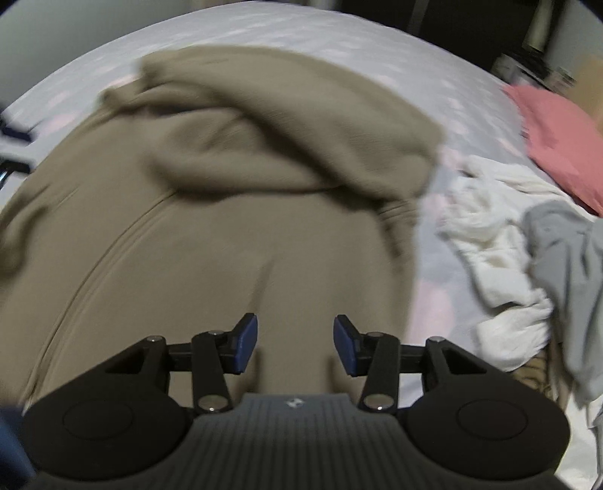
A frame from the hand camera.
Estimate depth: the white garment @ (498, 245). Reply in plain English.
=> 26.5 cm, roughly.
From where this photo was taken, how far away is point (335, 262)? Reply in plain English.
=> 24.6 cm from the camera.
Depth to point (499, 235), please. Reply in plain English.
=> Approximately 26.9 cm.
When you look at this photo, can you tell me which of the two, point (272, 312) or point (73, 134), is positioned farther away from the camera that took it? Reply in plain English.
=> Point (73, 134) sits farther back.
